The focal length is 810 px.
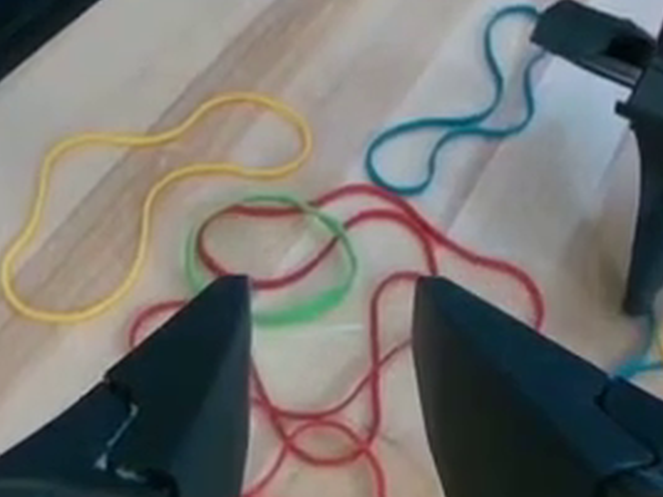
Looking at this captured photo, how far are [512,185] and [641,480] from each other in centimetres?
28.6

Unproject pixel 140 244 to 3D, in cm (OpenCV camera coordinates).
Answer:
(-7.0, -0.2, 29.4)

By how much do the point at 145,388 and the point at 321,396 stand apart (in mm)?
207

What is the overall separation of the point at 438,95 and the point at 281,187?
0.295 ft

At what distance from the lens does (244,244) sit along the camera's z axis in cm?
30.2

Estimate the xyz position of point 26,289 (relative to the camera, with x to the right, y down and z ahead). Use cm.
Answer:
(-10.6, 1.4, 27.6)

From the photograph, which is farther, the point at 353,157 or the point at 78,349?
the point at 353,157

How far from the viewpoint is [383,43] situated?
371 mm

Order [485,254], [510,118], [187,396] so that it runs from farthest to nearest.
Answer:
[510,118], [485,254], [187,396]

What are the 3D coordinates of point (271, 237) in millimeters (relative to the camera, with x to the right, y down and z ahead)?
(-23, -5, 305)

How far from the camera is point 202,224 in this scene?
303mm

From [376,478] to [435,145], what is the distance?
0.143m

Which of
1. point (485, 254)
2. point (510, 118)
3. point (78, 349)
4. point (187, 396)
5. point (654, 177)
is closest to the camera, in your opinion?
point (187, 396)

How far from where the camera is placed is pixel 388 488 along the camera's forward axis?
26.5 cm

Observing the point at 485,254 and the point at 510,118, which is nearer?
the point at 485,254

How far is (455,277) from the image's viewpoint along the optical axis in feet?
1.021

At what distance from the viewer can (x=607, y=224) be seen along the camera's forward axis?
1.107 ft

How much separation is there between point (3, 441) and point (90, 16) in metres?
0.191

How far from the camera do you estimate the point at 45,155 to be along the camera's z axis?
1.005 feet

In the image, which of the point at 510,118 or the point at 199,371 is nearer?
the point at 199,371

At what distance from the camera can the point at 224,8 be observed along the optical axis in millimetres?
365

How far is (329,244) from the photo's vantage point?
30.8 cm

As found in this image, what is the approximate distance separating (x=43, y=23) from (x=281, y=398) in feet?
0.643
